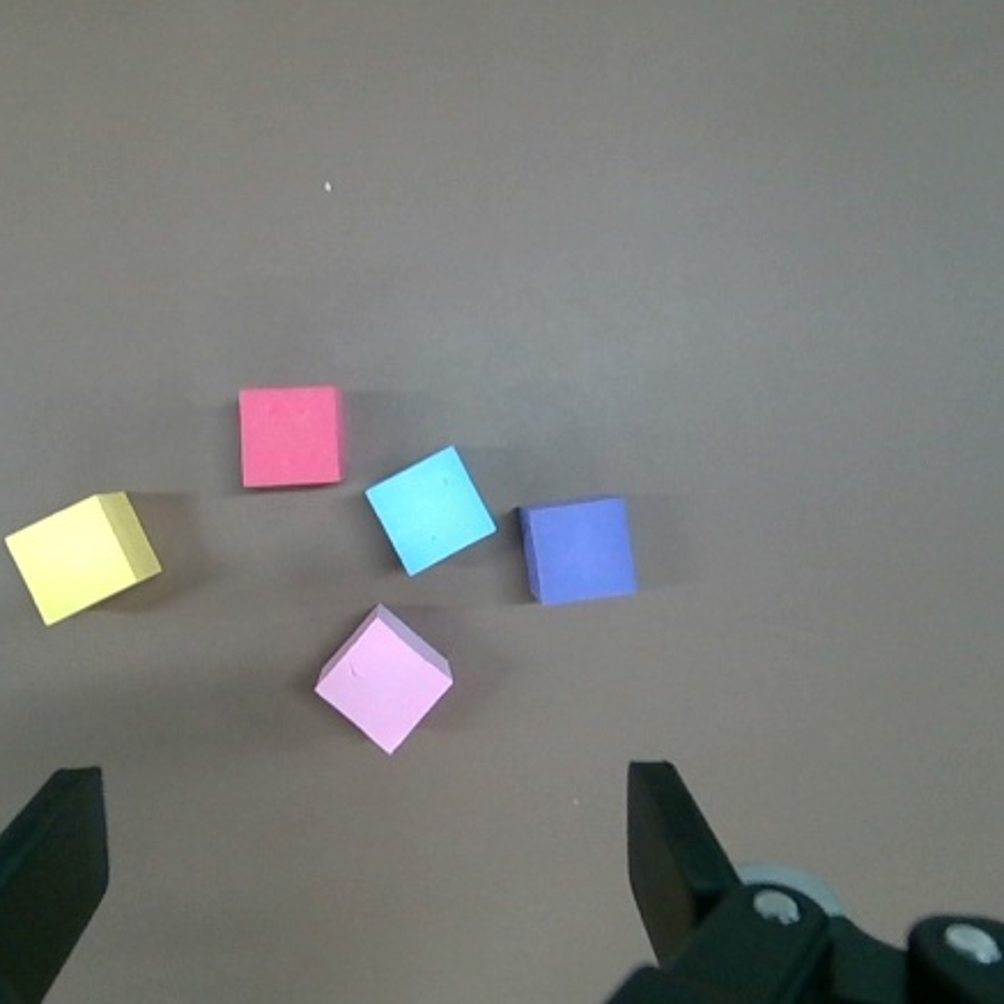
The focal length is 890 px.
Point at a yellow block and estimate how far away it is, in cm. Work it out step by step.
Pixel: (86, 554)
Edges: (26, 581), (141, 527)
Span in the image = sqrt((141 - 26)^2 + (581 - 527)^2) = 127 px
True span: about 7.4 cm
Depth = focal length * true span / span in the image = 890 * 7.4 / 127 = 51.9 cm
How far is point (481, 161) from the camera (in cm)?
60.4
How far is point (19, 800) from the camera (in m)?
0.60
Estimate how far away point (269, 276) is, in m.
0.60
